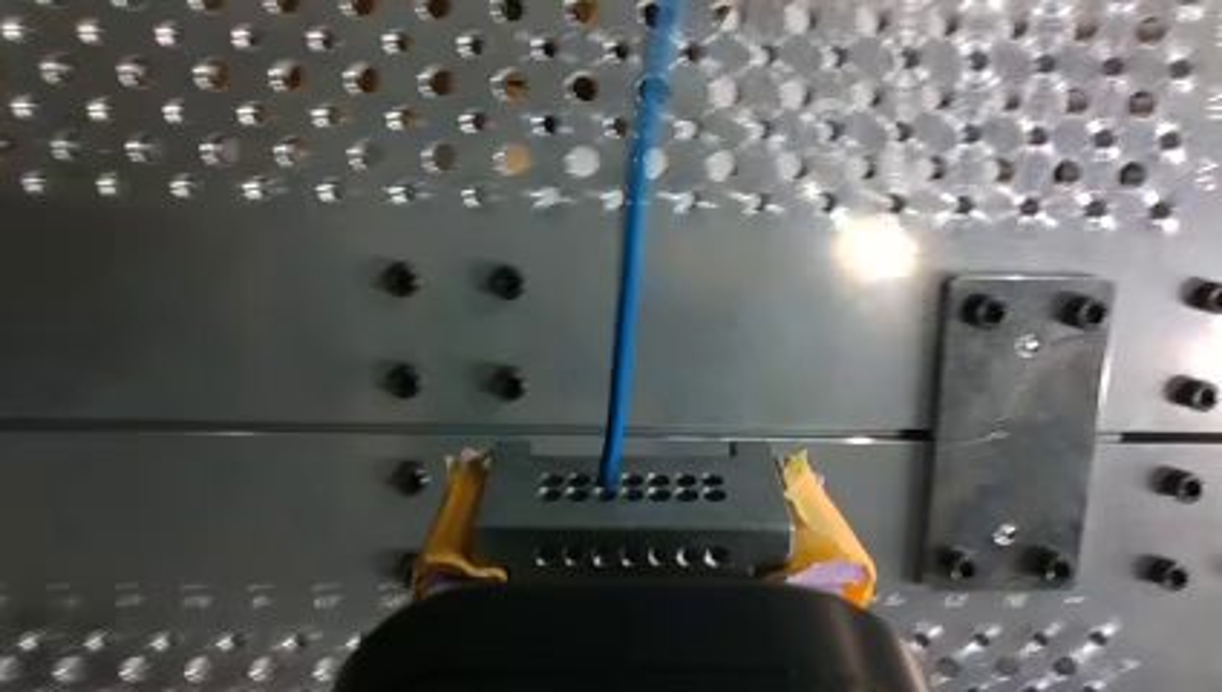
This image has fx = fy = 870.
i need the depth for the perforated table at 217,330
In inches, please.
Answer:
Roughly 9.9 inches.
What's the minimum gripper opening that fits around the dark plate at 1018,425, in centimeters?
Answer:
Roughly 5.0 centimeters.
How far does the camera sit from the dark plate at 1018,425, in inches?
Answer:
Roughly 10.4 inches.
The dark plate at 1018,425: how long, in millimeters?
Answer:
Roughly 98 millimeters.
